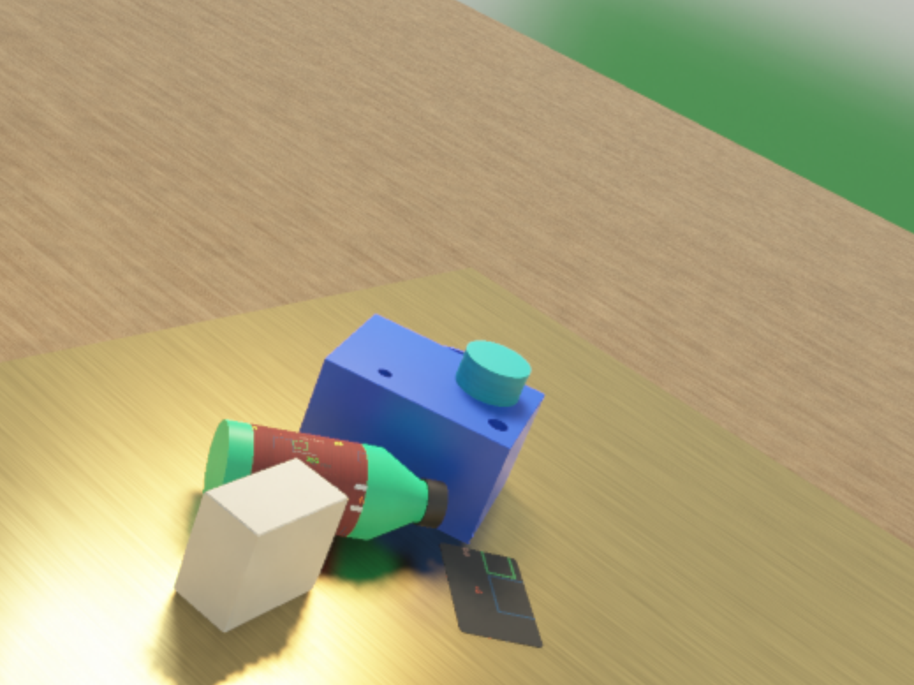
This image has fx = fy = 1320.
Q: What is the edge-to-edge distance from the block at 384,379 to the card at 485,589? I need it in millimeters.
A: 6 mm.
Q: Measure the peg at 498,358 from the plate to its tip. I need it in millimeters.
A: 23 mm.
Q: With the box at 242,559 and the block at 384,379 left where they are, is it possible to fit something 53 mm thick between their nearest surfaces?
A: Yes.
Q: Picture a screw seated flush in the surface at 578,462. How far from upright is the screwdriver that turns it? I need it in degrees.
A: 0°.
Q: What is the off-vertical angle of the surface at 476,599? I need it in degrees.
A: 90°.
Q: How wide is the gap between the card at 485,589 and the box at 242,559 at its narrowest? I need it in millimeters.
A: 89 mm.
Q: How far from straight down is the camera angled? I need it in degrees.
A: 66°.
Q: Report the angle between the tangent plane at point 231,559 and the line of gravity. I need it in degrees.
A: 0°.
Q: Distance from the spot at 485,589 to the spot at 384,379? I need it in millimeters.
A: 147 mm.
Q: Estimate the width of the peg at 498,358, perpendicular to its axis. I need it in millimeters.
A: 46 mm.
